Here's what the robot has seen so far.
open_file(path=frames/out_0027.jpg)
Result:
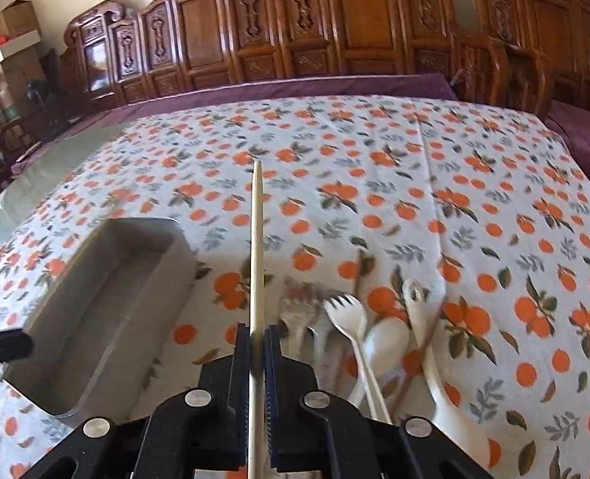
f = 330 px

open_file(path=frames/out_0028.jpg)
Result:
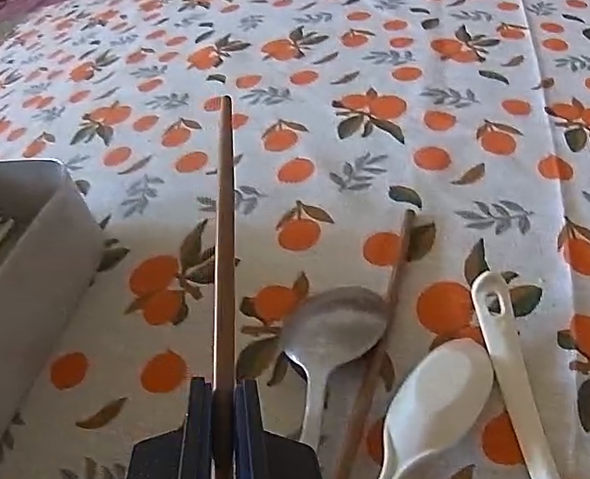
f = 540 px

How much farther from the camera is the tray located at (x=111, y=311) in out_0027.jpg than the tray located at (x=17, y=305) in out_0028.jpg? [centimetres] 7.2
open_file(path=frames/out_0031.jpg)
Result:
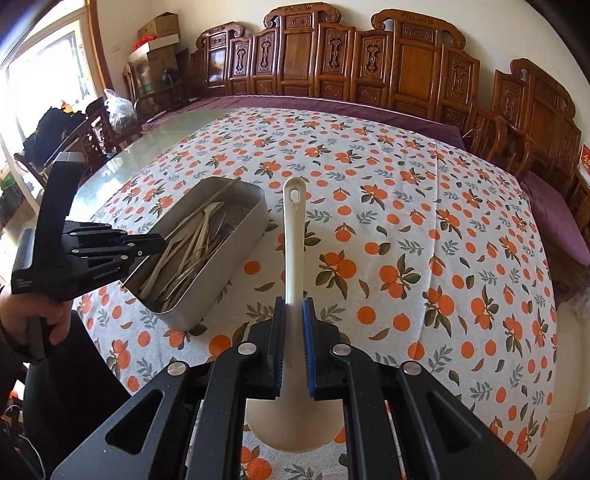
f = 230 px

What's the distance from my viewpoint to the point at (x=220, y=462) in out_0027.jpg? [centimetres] 6.1
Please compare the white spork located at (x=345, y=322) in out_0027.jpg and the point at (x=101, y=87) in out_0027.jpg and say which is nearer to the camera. white spork located at (x=345, y=322) in out_0027.jpg
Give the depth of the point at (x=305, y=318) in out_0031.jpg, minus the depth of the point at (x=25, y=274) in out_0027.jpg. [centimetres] -25.0
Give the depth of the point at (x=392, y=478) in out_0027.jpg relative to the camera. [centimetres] 6.3
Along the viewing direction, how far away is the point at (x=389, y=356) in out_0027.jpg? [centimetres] 20.8
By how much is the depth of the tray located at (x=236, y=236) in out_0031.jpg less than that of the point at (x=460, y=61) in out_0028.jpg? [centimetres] 10.4
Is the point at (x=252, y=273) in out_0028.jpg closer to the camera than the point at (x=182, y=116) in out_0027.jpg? Yes.
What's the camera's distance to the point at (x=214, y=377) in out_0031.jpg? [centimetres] 6.1
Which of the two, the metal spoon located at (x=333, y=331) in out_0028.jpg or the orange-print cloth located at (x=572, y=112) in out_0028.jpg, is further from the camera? orange-print cloth
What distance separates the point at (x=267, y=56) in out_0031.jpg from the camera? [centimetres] 108.6
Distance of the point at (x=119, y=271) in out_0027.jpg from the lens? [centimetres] 32.2
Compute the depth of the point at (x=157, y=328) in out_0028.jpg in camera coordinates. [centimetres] 23.6
